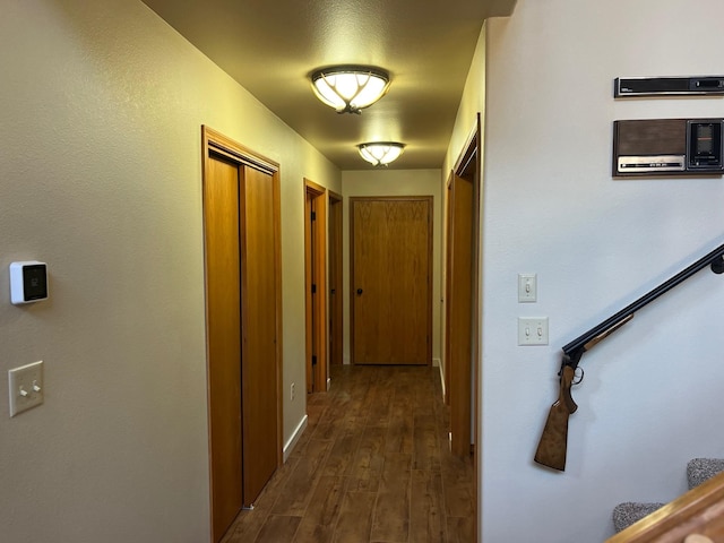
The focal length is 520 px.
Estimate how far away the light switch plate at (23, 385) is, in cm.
122.4
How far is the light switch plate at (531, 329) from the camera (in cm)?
196.1
